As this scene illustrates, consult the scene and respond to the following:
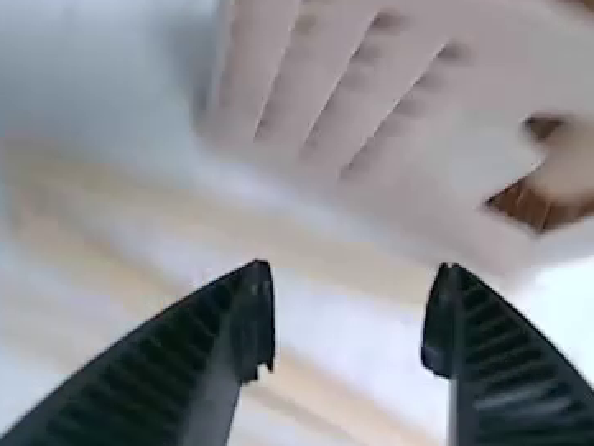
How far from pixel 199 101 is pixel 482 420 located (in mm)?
226

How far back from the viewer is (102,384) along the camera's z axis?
0.331 ft

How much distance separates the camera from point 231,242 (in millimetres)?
289

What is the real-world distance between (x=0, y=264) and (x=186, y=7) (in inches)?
5.03

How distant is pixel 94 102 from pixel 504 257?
0.171 meters

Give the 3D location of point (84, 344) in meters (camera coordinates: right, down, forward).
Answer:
(-0.076, 0.043, 0.271)

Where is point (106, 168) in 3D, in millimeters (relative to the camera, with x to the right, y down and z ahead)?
(-74, -21, 287)

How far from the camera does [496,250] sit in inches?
11.25

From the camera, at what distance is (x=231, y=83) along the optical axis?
0.237m

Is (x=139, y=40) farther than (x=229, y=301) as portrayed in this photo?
Yes

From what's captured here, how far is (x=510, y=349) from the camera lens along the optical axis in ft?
0.357

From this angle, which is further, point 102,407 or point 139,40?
point 139,40

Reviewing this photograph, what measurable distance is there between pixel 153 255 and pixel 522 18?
0.573ft

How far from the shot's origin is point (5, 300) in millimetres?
270

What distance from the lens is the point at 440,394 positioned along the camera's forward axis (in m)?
0.289

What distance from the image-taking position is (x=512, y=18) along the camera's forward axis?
15.0cm

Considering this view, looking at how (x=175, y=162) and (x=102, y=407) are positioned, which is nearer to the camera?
(x=102, y=407)
